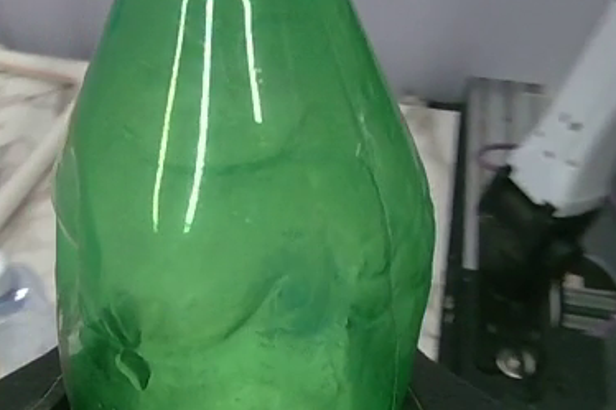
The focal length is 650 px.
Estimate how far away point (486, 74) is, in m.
0.808
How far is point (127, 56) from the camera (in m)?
0.072
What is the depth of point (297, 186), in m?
0.072
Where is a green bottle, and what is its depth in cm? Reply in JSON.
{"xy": [244, 213], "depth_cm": 7.2}
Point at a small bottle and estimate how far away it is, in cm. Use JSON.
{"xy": [7, 307], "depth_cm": 44.5}
